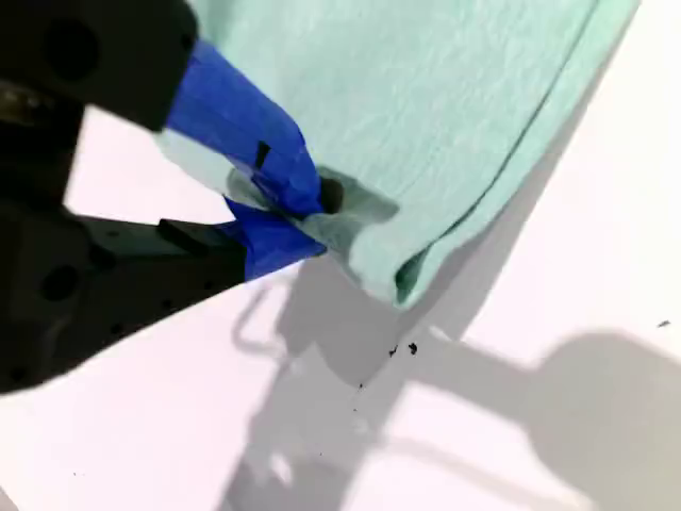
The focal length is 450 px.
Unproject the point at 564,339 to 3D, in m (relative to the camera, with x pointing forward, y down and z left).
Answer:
(0.107, 0.023, -0.046)

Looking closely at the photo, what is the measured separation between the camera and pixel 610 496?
0.104 meters

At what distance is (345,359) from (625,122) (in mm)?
101

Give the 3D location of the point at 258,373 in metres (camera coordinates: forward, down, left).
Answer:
(0.164, 0.050, 0.038)

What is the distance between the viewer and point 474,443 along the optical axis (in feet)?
0.395

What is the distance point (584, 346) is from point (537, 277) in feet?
0.063

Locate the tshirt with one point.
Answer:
(426, 96)

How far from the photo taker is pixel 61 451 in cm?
25.5

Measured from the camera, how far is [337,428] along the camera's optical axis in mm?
145

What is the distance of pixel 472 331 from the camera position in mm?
119

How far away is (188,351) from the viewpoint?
18.7 centimetres

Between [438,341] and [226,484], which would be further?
[226,484]

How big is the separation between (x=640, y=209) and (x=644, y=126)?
0.060 feet

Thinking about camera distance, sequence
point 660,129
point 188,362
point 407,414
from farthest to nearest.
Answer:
point 188,362 → point 407,414 → point 660,129

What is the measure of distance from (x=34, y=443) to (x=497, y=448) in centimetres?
28.4

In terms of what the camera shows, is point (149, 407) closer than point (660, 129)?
No

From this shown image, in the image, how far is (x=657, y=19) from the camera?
3.64 inches

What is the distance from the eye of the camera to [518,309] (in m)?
0.112
